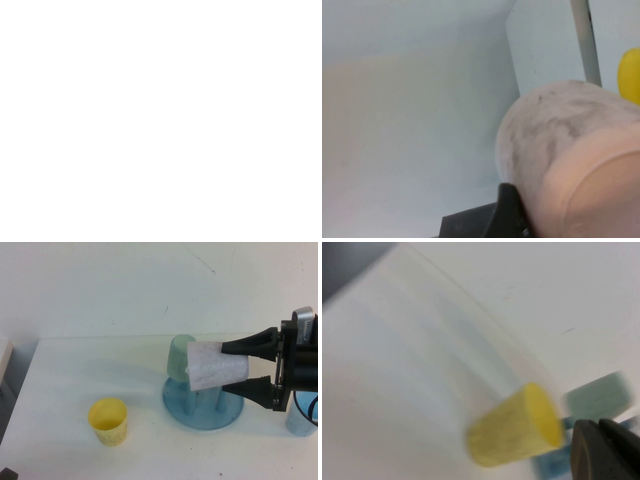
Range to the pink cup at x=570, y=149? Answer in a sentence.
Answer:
The distance between the lens and the pink cup at x=570, y=149 is 10 cm.
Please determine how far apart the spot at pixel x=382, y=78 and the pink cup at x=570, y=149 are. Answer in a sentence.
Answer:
The Euclidean distance from the spot at pixel x=382, y=78 to the pink cup at x=570, y=149 measures 130 cm.
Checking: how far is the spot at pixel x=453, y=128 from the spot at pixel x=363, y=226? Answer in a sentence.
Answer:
distance from the spot at pixel x=453, y=128 to the spot at pixel x=363, y=226 is roughly 58 cm
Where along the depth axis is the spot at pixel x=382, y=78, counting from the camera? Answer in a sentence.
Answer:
The estimated depth of the spot at pixel x=382, y=78 from the camera is 130 cm.
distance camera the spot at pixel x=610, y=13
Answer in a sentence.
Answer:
Measured from the camera, the spot at pixel x=610, y=13 is 53 cm away.
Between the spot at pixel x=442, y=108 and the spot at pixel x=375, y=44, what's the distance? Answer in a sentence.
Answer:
Taking depth into account, the spot at pixel x=442, y=108 and the spot at pixel x=375, y=44 are 37 cm apart.
